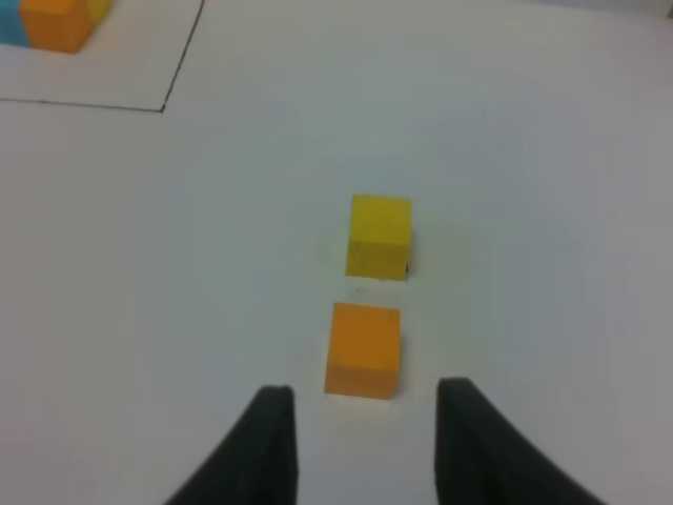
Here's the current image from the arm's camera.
Tell me the distance from the viewpoint to the spot at pixel (72,330). In cm, please. Answer in JSON. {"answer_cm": 38.8}
If I'm looking through this camera, how far away is the spot at pixel (344,20)? In cm, please. Answer in JSON. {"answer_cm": 62.1}
The spot at pixel (311,311) or the spot at pixel (535,27): which one is nearer the camera? Answer in JSON. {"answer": "spot at pixel (311,311)"}
Quick one: depth of the spot at pixel (61,231)? In cm, please. Answer in JSON. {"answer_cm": 43.5}
